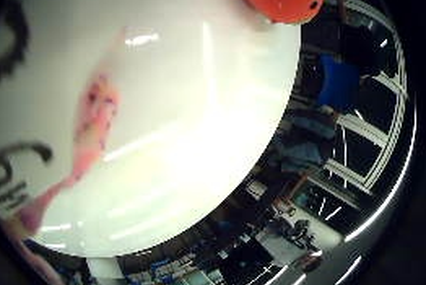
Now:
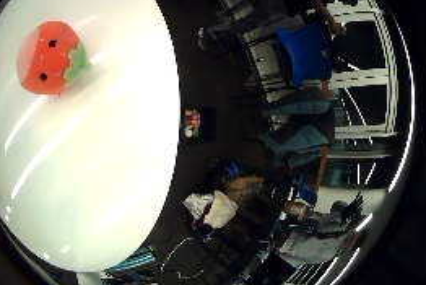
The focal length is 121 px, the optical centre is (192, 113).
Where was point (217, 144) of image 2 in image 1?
hidden
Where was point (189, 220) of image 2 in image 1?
hidden
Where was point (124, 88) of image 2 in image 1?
[282, 56]
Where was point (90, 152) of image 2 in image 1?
[246, 106]
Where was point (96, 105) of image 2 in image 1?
[268, 57]
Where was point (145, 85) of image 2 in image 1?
[288, 62]
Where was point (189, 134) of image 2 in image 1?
hidden
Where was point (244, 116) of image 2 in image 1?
hidden
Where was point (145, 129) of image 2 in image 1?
[277, 100]
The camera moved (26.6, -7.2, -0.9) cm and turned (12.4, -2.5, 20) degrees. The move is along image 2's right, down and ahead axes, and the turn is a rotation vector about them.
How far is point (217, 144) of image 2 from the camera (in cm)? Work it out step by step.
In image 1: hidden, so can't triangulate
Depth ≈ 130.4 cm
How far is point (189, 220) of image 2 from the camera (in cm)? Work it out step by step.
In image 1: hidden, so can't triangulate
Depth ≈ 95.5 cm
